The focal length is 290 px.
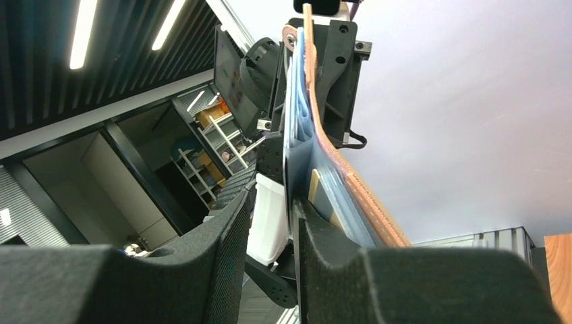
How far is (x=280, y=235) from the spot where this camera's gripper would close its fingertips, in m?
0.31

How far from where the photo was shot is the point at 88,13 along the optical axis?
2.28 m

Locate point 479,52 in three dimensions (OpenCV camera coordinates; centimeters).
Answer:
(33.1, -18.2, 48.5)

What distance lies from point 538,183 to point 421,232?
26.1cm

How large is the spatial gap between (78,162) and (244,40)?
451.3cm

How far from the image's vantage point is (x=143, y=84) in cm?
400.3

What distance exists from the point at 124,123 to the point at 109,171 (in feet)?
2.28

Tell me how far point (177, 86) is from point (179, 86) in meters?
0.02

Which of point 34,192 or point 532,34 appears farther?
point 34,192

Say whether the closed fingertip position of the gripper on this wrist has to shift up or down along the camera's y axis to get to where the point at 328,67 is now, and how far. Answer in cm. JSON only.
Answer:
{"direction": "up", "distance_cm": 8.9}

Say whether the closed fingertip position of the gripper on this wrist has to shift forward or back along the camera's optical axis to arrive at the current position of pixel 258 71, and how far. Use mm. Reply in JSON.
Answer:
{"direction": "forward", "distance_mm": 176}

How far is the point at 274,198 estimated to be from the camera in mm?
391

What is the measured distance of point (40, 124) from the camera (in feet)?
10.64

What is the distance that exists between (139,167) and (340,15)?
4120mm

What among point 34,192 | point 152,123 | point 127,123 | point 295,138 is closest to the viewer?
point 295,138

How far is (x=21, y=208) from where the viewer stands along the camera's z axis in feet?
10.16

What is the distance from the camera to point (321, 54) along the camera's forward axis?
0.785ft

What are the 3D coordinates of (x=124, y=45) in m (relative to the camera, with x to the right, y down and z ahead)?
(-1.723, -1.244, 3.122)

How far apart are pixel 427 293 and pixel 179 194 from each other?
179.00 inches

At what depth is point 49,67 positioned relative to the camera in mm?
2683

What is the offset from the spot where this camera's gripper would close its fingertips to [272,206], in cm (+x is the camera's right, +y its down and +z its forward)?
(-0.9, 4.5, 25.5)

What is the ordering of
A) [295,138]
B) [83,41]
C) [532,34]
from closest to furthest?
[295,138] < [532,34] < [83,41]

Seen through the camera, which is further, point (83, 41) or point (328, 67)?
point (83, 41)

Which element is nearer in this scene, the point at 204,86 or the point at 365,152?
the point at 365,152

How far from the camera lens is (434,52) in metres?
0.52

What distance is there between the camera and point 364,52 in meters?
0.25

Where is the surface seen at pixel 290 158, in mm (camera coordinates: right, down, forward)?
(3, -1, 130)
